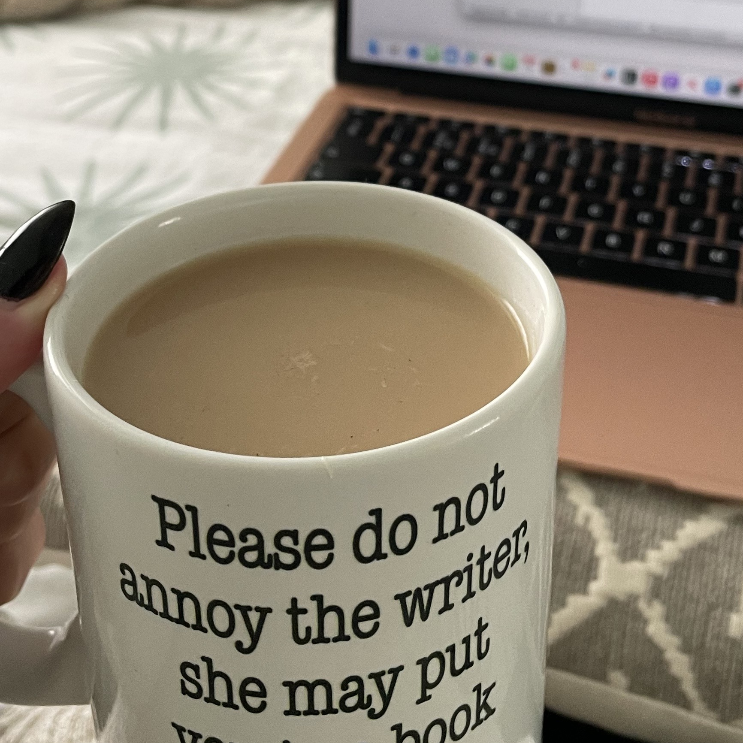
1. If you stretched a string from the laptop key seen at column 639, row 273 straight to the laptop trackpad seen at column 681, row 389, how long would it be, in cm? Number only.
6.5
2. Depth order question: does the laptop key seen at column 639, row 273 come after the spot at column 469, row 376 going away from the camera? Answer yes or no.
Yes
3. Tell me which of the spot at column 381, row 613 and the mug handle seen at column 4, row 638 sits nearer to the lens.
spot at column 381, row 613
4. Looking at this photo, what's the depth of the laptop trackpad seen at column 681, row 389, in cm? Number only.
53.0
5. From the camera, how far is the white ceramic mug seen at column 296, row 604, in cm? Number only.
31.9
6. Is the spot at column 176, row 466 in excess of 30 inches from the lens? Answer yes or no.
No
